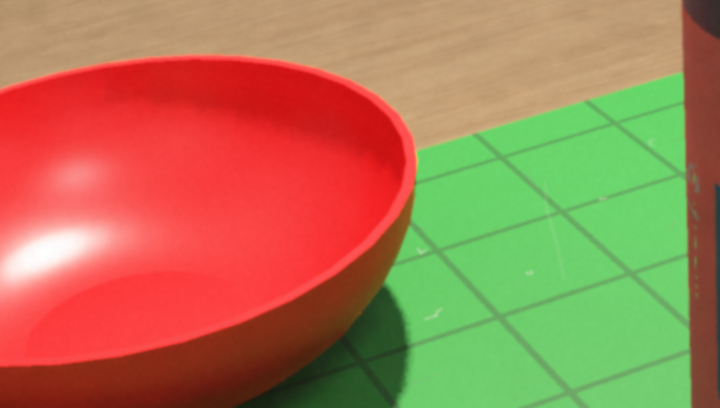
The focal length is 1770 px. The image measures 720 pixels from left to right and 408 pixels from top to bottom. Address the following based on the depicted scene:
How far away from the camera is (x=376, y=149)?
546 mm

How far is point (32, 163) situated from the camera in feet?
1.928

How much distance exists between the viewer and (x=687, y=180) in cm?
36.8

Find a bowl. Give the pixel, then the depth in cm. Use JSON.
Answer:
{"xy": [114, 243], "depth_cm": 58.2}

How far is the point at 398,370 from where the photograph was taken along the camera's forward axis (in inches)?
20.20

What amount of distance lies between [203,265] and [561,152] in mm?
135

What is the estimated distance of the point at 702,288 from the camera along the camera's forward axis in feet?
1.211

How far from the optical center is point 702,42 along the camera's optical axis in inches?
13.36

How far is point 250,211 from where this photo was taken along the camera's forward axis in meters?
0.579

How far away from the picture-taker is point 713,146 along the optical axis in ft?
1.137

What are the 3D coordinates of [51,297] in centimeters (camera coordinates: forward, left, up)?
(56.2, 9.8, -3.0)

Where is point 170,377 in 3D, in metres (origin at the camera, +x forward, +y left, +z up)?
(0.444, 0.048, -0.044)
